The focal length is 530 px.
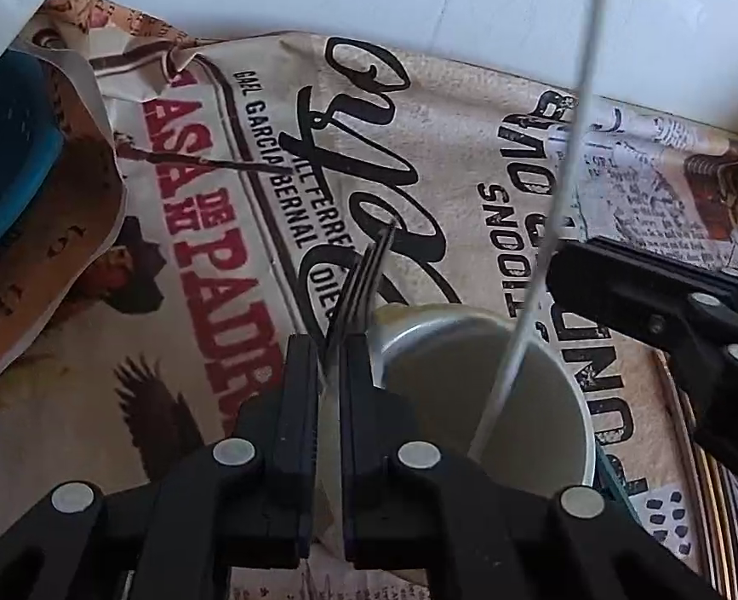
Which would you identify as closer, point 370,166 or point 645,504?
point 645,504

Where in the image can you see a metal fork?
(364, 279)

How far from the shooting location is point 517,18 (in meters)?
0.288

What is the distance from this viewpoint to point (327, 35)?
0.847ft

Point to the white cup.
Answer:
(433, 388)

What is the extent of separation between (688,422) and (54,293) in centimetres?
35.0

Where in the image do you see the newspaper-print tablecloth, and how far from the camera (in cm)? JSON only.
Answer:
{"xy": [198, 216], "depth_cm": 26.7}

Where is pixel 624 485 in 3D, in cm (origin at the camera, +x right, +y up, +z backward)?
(13.8, -10.5, -24.9)

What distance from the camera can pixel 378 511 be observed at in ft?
0.248

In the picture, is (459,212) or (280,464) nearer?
(280,464)

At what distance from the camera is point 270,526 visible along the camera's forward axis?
7.2 centimetres

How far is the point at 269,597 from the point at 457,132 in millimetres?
303

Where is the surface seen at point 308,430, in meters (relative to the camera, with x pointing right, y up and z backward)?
(-0.010, -0.023, -0.089)

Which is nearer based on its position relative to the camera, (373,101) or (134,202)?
(134,202)

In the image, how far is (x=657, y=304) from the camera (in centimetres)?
10.4

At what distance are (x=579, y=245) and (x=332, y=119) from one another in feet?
0.760

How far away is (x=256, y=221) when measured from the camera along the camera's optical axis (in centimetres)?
27.4

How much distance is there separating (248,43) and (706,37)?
339 millimetres

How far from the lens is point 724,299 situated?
108 millimetres

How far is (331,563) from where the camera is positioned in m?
0.202
